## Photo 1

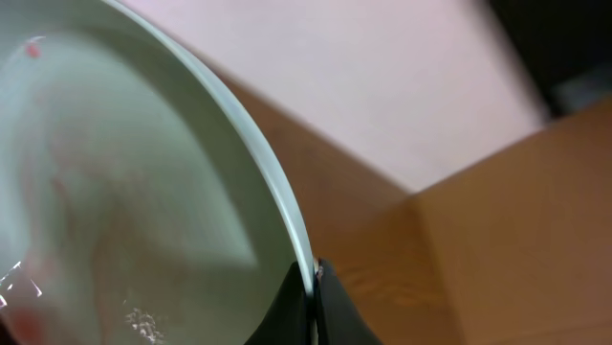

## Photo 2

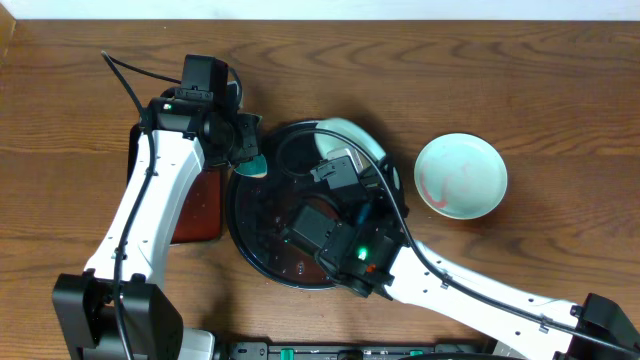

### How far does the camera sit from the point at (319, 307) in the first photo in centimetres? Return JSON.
{"estimate_cm": 6.6}

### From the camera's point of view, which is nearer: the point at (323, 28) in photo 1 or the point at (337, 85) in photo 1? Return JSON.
{"estimate": "point at (323, 28) in photo 1"}

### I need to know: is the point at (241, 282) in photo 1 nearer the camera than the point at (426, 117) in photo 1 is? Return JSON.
{"estimate": true}

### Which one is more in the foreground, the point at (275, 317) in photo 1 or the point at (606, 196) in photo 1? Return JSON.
{"estimate": "point at (275, 317) in photo 1"}

